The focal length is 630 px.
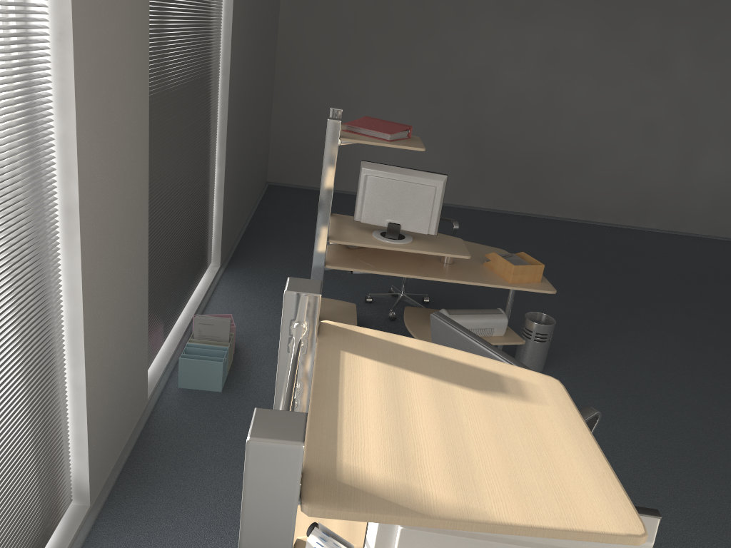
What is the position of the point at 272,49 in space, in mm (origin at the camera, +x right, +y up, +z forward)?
(-1047, 2523, 7115)

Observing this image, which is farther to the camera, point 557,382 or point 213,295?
point 213,295

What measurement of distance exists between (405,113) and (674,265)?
11.8ft

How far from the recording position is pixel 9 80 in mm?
1751

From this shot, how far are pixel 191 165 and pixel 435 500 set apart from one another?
11.8 ft

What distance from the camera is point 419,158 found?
8056mm

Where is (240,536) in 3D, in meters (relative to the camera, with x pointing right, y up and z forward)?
(-0.17, -0.35, 0.84)

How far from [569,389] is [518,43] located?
4.90 metres

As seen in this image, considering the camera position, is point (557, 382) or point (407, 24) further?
point (407, 24)

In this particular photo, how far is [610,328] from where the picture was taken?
5.22m

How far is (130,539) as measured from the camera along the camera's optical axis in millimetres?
2577

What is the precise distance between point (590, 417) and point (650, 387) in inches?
87.4

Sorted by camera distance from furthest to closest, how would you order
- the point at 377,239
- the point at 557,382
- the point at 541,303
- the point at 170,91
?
the point at 541,303, the point at 377,239, the point at 170,91, the point at 557,382

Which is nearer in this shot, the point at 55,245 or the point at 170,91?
the point at 55,245

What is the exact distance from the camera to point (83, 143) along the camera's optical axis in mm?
2149

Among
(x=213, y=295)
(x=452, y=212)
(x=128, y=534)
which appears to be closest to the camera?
(x=128, y=534)

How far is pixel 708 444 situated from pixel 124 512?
3272 mm

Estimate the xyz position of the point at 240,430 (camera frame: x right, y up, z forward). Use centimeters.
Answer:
(-66, -82, 333)

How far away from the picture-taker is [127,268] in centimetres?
278

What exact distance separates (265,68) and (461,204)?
307 centimetres

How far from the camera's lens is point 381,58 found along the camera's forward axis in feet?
25.0

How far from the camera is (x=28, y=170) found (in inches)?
74.9

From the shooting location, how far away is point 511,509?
86cm
